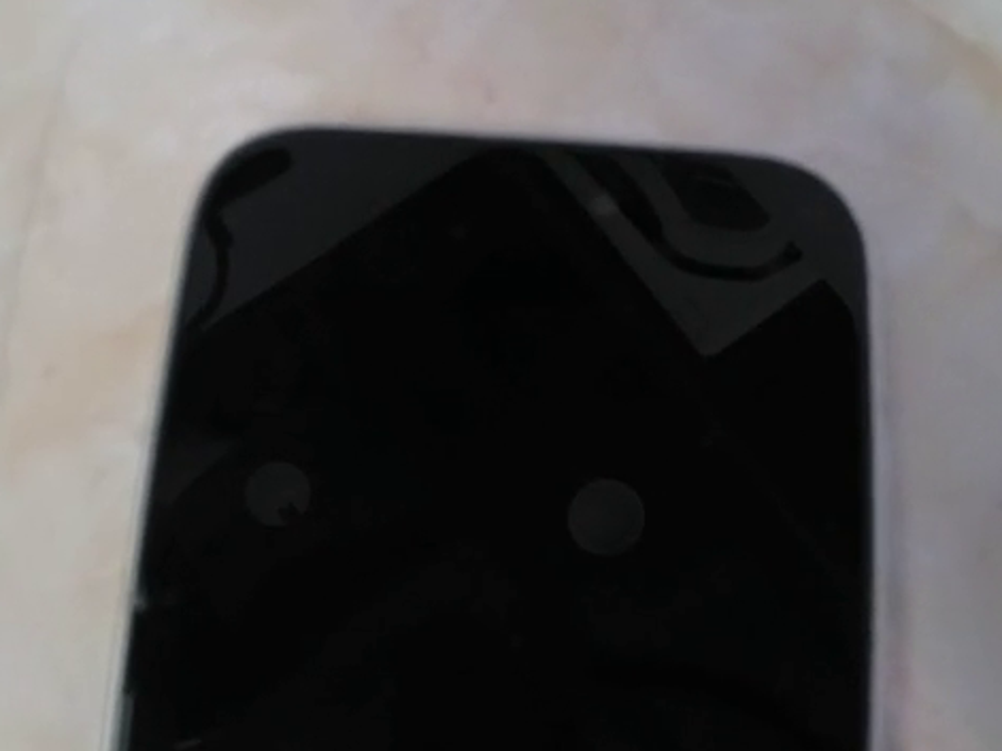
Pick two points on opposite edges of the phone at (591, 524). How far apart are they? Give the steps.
True span ≈ 7.0 cm
Endpoints: (145, 520), (870, 528)
Span in pixels = √((870 − 145)² + (528 − 520)²) = 725 px
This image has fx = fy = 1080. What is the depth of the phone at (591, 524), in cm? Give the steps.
Depth = focal length × true span ÷ span in pixels = 1080 × 7.0 ÷ 725 = 10.4 cm
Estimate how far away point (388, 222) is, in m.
0.109
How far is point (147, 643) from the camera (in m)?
0.099
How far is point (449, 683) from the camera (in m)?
0.096
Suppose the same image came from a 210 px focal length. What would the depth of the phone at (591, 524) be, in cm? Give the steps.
Depth = focal length × true span ÷ span in pixels = 210 × 7.0 ÷ 725 = 2.0 cm
